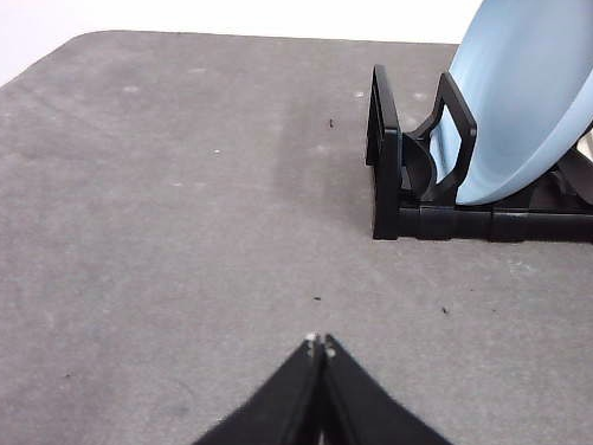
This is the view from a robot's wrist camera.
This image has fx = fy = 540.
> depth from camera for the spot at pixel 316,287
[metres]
The camera is 0.317 m from the spot at pixel 316,287.
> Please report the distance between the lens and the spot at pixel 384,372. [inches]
The camera is 10.4 in from the spot at pixel 384,372.
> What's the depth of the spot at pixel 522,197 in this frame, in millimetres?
About 343 mm.
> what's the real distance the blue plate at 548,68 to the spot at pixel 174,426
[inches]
Around 12.0 in, point to point.
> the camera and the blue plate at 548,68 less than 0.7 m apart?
yes
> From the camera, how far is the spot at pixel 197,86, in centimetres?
Close to 58.0 cm.
